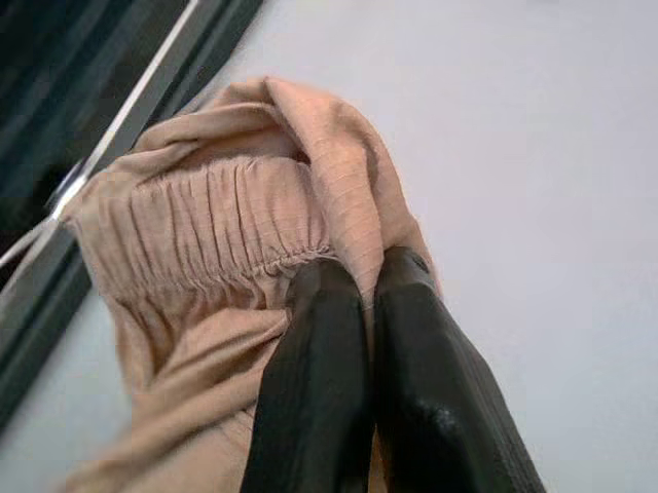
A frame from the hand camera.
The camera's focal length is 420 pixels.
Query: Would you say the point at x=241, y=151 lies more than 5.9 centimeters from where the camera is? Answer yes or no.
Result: Yes.
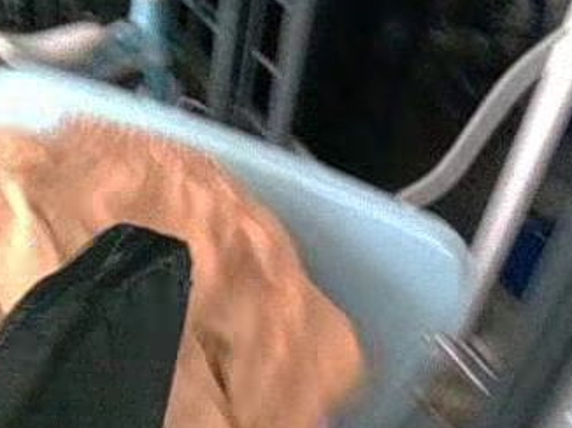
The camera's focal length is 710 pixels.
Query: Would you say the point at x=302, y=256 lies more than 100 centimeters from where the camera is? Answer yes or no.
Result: No.
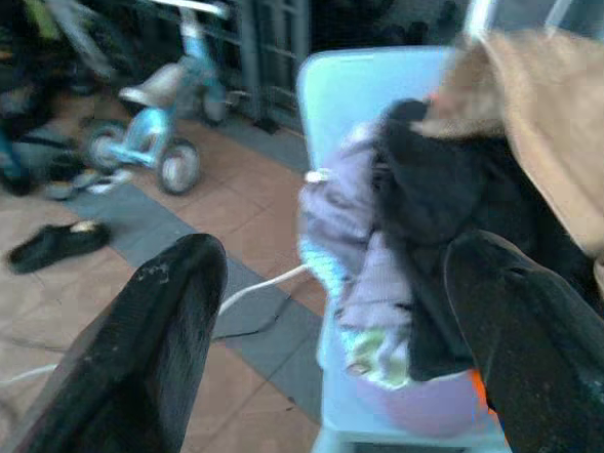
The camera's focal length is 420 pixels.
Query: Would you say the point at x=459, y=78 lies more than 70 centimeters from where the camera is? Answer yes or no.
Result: No.
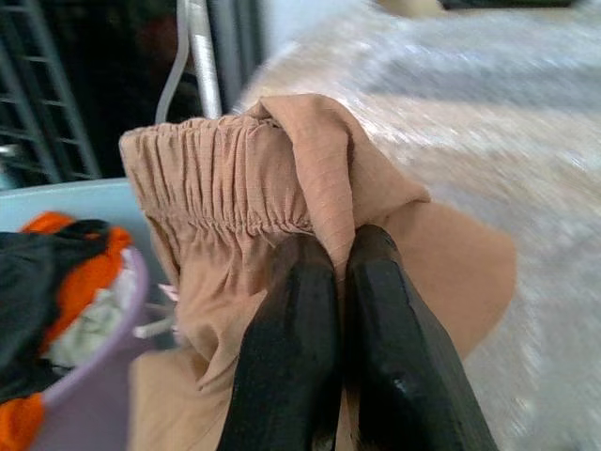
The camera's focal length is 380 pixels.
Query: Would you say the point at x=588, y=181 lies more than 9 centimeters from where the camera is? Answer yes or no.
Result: Yes.
